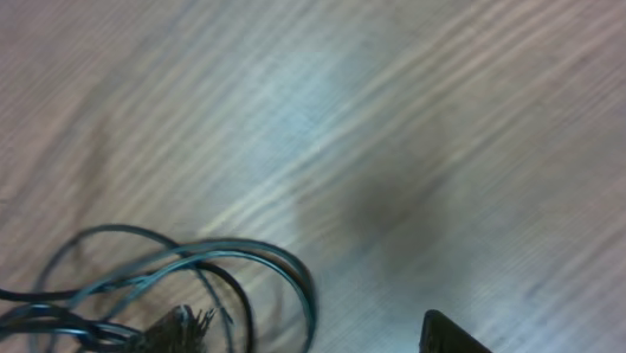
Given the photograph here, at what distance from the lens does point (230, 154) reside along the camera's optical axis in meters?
0.253

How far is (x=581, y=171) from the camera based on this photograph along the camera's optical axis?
0.238 metres

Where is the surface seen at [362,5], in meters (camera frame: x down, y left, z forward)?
(-0.107, -0.031, 0.242)

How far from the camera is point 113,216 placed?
260 millimetres

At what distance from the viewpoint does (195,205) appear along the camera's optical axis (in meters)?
0.256

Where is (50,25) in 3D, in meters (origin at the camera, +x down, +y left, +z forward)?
(-0.100, 0.174, 0.256)

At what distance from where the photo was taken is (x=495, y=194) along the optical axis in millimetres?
243

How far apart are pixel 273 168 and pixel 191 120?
0.207ft

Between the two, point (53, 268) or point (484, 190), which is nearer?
point (484, 190)

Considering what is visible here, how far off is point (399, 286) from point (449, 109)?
0.118 metres

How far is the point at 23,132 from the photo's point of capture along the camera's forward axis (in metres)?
0.262

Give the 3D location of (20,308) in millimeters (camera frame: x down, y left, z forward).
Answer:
(94, 207, 268)

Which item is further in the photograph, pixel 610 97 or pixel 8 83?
pixel 8 83

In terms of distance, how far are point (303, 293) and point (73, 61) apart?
8.55 inches

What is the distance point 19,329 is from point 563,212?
380mm

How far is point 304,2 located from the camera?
0.245 metres

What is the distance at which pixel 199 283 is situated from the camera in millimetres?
259

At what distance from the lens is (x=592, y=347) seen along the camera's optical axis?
24.3 centimetres

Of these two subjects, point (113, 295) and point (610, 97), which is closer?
point (610, 97)

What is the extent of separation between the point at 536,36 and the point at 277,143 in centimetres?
17.4
